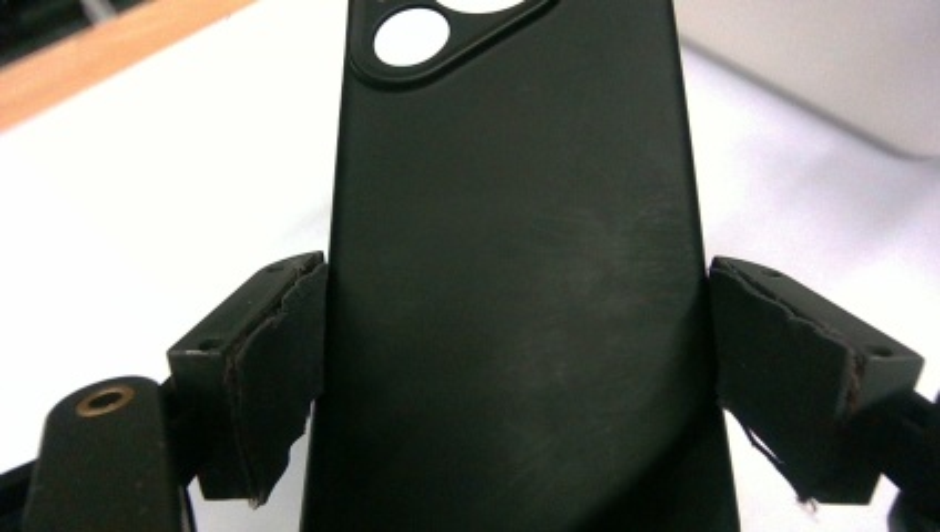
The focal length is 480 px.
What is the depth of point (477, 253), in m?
0.09
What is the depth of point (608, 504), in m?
0.08
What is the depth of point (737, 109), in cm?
24.4
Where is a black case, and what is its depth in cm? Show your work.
Pixel: (519, 415)
Edge pixels: (332, 264), (703, 266)
Apparent size = sqrt((703 - 332)**2 + (266 - 264)**2) = 371 px
Real size ~ 6.6 cm
Distance from the camera = focal length * real size / apparent size = 480 * 6.6 / 371 = 8.5 cm
